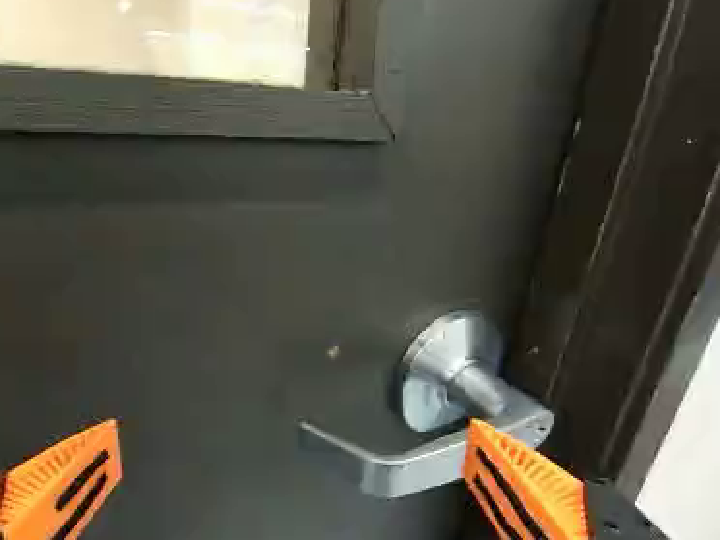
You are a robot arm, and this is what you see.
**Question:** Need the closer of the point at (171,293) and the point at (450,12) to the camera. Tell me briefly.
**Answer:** That would be the point at (171,293).

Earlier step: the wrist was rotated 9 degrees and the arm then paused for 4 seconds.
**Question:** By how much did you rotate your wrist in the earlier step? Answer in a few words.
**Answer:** By 9 degrees.

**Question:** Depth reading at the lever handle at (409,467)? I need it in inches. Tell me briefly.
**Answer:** Maybe 8.4 inches.

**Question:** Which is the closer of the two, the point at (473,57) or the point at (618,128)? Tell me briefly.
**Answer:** I'd say the point at (473,57).

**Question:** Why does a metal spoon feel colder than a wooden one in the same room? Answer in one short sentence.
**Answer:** Metal conducts heat away from your hand faster than wood does.

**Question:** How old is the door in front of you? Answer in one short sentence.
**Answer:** I can't tell the door's age from a photo.

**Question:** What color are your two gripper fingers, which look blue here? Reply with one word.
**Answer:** Orange.

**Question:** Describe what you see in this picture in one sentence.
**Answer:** My two orange gripper fingers are in front of a dark door with a silver lever handle and a window above, beside a dark door frame.

